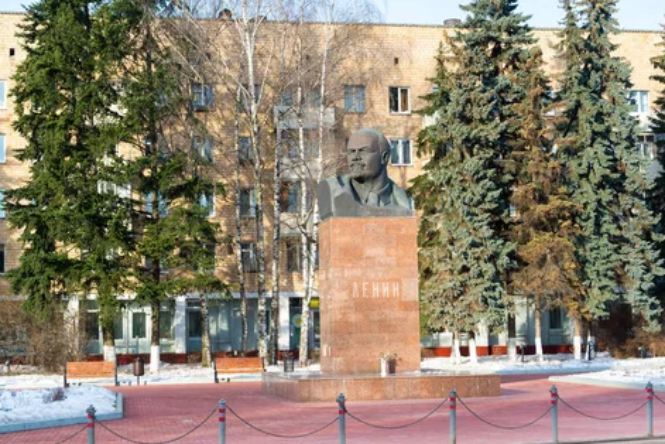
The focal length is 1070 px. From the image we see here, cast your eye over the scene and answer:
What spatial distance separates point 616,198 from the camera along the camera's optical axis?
43.1m

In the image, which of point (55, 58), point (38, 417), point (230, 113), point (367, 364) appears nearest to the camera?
point (38, 417)

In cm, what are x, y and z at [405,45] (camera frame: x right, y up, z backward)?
(353, 845, -5156)

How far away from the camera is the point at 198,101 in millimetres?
47949

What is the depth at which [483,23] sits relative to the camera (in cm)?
4137

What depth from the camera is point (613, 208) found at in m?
42.8

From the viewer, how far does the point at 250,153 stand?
48585 mm

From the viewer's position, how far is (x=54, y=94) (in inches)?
1472

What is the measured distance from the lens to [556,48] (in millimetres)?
44238

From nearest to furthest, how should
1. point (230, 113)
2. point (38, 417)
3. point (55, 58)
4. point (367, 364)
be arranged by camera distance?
point (38, 417) < point (367, 364) < point (55, 58) < point (230, 113)

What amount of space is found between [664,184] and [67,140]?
25.1 metres

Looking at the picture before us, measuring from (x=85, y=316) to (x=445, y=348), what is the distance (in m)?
18.6

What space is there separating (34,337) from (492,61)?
1984 centimetres

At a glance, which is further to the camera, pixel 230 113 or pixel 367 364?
pixel 230 113

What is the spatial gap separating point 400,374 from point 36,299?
1791 cm

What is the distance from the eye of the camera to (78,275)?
119ft

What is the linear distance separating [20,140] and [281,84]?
15131 millimetres

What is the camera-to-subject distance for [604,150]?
4302cm

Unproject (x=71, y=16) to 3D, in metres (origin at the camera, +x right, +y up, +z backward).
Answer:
(-9.05, 7.12, -37.20)

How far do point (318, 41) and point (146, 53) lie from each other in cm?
690

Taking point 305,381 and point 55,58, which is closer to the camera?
point 305,381

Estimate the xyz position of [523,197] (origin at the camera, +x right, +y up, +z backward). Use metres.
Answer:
(7.23, 0.94, -40.71)

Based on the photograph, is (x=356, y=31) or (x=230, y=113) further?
(x=230, y=113)
